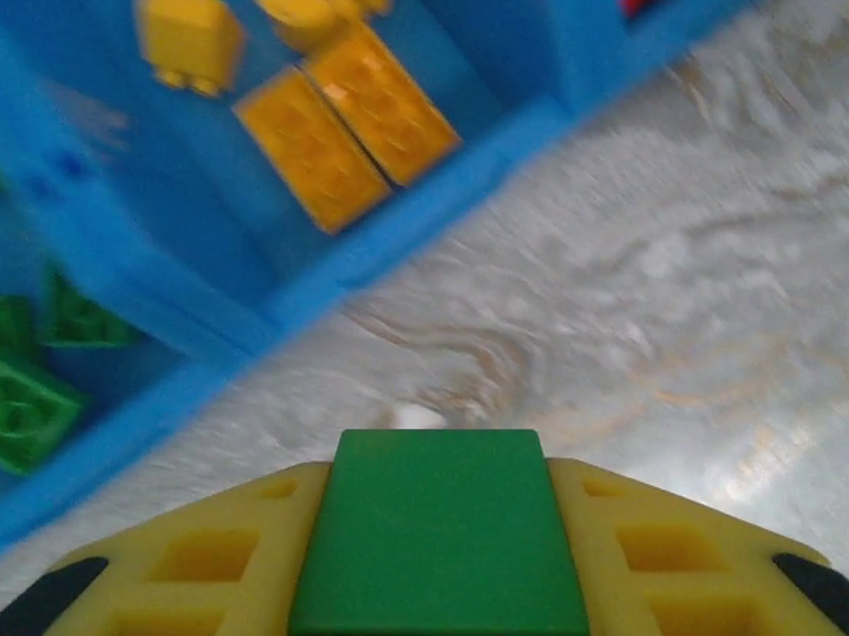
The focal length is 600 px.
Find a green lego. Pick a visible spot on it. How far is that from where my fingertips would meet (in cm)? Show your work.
Where the fingertips would meet: at (434, 496), depth: about 9.3 cm
Green lego: at (440, 537), depth: about 7.2 cm
Ahead = object depth - fingertip depth = 7.2 - 9.3 = -2.1 cm
Right of the fingertips: about 0.0 cm
Down from the fingertips: about -0.3 cm
Distance = sqrt(ahead^2 + right^2 + down^2) = sqrt((-2.1)^2 + 0.0^2 + (-0.3)^2) = 2.1 cm
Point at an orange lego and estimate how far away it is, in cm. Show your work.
Location: (359, 76)
Opposite edges: (352, 127), (411, 79)
Apparent size = sqrt((411 - 352)^2 + (127 - 79)^2) = 76 px
Physical size: about 3.2 cm
Depth = focal length * physical size / apparent size = 600 * 3.2 / 76 = 25.3 cm
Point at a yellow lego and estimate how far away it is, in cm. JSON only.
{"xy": [190, 34], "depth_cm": 24.4}
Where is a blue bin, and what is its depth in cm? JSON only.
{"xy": [136, 178], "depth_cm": 18.3}
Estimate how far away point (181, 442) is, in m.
0.266
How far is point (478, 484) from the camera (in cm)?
8.0
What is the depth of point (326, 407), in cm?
26.5
